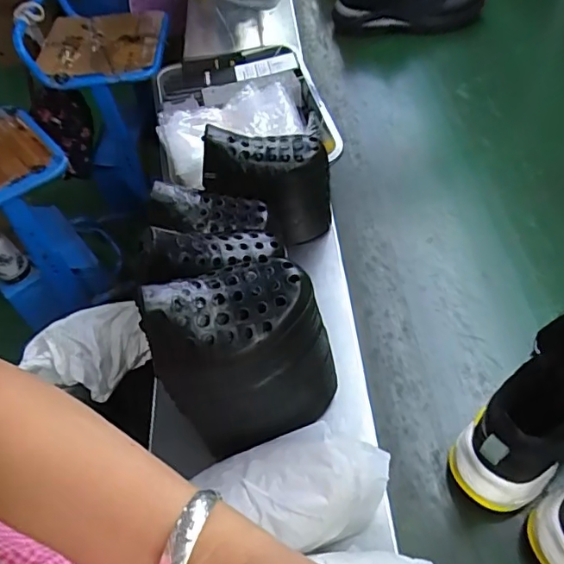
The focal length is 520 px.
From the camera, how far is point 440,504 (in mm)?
509

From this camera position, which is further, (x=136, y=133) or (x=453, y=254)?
(x=136, y=133)

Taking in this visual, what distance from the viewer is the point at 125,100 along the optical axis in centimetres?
137.8

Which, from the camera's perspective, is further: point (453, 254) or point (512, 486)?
point (453, 254)

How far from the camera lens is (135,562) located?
0.780 ft

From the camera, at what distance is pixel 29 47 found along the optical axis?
4.688ft

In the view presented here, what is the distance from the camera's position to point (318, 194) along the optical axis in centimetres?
65.3

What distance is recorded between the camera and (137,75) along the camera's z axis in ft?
4.163

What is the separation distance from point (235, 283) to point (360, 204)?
386 millimetres

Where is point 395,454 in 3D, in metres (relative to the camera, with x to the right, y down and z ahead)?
(0.118, 0.178, 0.543)

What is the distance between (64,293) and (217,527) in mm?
1249

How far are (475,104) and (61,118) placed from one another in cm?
109.1

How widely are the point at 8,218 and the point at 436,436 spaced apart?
3.449 feet

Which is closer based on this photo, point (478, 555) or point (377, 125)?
point (478, 555)

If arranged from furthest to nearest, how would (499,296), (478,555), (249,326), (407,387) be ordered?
(499,296), (407,387), (478,555), (249,326)

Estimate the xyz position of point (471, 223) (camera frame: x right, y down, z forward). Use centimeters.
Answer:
(26.9, -8.3, 74.6)

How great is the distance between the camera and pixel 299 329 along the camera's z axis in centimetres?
45.1

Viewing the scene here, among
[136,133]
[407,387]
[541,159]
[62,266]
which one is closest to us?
[407,387]

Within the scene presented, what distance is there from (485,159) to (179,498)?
732 millimetres

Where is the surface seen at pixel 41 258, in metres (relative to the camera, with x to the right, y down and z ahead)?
(-0.566, -0.056, 1.234)

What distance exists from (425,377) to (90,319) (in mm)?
649

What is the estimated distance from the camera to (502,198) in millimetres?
760

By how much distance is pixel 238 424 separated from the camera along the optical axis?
50.4 centimetres
